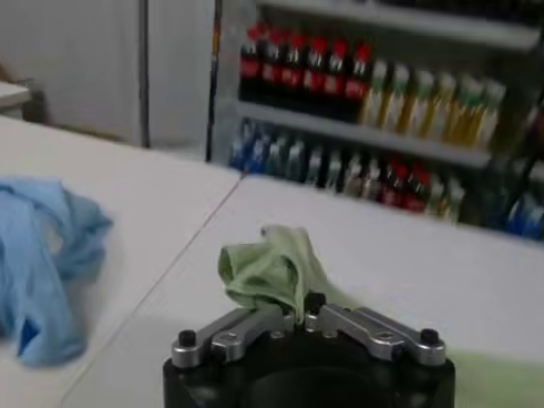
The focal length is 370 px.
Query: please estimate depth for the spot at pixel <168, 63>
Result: I'd say 1.93 m.
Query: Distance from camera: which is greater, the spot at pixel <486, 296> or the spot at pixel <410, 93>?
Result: The spot at pixel <410, 93> is further.
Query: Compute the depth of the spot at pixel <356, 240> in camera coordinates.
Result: About 0.49 m.
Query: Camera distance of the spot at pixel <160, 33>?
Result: 1.88 m or so.
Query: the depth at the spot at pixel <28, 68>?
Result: About 2.13 m from the camera.
